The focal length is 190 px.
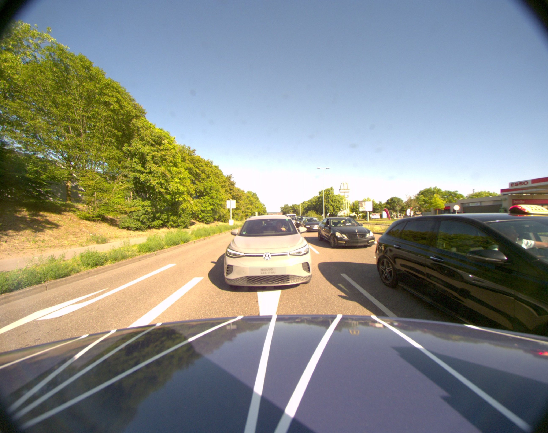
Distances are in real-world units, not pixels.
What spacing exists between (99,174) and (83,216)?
5599 mm

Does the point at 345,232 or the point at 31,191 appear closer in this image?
the point at 345,232

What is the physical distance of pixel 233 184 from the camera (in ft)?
156

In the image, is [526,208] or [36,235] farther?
[526,208]

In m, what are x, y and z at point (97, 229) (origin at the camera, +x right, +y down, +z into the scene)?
(-11.59, 0.74, 12.53)

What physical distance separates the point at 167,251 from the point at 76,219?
322 inches

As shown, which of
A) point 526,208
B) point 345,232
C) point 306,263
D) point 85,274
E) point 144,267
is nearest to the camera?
point 306,263

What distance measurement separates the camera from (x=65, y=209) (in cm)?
1340

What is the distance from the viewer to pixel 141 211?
14.7m

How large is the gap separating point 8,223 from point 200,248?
886 centimetres

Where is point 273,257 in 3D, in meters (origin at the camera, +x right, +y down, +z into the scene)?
(-0.04, 0.75, 3.72)

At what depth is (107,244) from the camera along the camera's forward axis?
11.0 meters

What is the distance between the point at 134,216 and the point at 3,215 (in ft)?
19.0

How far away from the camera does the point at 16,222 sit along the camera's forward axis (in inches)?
379

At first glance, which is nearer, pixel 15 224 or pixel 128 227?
pixel 15 224

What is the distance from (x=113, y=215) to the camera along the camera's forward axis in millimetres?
13192

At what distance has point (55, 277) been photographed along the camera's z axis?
4.83 meters

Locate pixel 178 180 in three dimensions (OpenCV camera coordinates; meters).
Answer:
(-8.53, -3.36, 16.92)

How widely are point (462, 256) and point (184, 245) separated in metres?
12.0

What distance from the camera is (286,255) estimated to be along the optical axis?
376 centimetres

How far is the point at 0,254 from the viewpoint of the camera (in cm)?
721

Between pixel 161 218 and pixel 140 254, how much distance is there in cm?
1039

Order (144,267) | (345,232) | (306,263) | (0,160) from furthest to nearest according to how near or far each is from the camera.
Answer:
1. (0,160)
2. (345,232)
3. (144,267)
4. (306,263)
